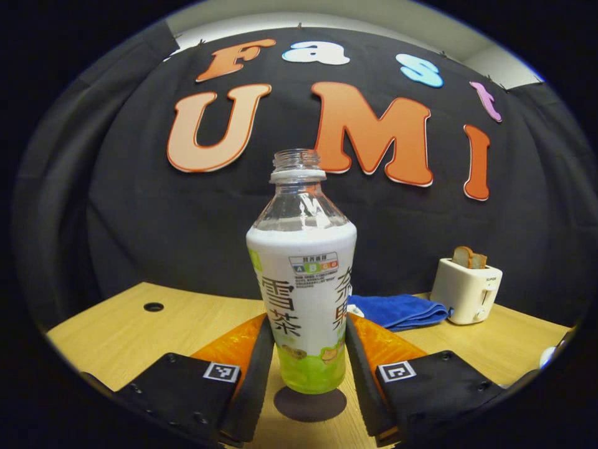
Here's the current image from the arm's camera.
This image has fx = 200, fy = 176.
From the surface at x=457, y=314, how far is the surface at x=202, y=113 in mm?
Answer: 893 millimeters
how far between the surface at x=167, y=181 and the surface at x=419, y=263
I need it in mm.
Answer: 750 millimeters
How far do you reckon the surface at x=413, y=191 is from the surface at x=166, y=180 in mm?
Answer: 655 millimeters
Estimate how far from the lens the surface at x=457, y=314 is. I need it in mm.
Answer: 319 millimeters
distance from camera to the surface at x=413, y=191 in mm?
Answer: 451 millimeters
